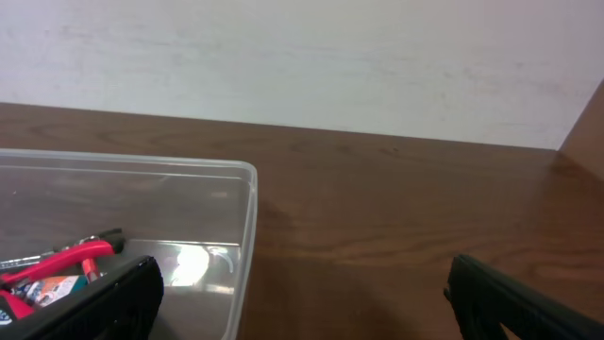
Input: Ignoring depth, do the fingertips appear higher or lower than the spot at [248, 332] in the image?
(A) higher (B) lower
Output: (A)
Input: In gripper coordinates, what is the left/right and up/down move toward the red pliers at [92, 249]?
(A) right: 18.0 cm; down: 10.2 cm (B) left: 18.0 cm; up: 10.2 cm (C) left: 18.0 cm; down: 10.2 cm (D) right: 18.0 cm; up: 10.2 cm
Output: (C)
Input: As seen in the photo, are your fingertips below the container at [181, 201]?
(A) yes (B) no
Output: (A)
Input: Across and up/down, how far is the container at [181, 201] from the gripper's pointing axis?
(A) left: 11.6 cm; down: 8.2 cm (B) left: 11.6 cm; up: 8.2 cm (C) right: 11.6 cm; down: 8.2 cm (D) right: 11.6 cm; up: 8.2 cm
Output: (A)
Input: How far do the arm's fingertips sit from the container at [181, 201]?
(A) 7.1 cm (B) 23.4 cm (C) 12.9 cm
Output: (B)
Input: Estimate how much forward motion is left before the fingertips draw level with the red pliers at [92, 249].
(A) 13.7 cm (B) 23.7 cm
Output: (A)
